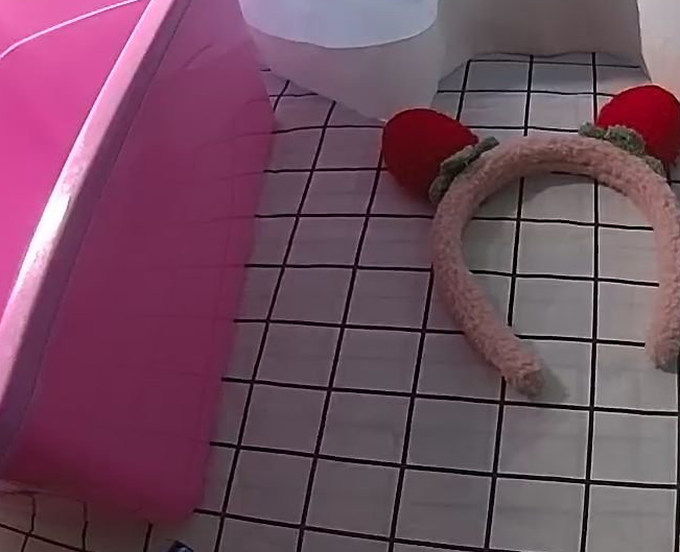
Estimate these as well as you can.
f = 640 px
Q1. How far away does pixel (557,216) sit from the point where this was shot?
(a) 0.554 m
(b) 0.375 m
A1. (b)

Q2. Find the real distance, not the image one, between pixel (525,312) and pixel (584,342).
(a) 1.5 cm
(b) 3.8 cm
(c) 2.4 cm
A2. (b)

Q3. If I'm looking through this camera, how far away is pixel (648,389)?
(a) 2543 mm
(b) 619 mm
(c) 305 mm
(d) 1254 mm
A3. (c)

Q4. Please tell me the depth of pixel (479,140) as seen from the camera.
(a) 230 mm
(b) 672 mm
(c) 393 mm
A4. (c)

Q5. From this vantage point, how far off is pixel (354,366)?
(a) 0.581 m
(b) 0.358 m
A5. (b)

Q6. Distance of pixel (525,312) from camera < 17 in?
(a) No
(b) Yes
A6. (b)

